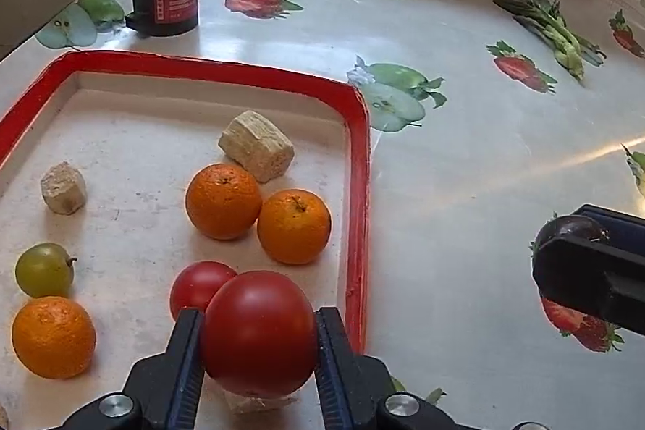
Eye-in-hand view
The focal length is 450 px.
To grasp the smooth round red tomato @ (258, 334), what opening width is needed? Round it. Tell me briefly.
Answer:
I'd estimate 3 cm.
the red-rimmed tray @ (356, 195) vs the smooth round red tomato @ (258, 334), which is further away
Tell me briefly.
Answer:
the red-rimmed tray
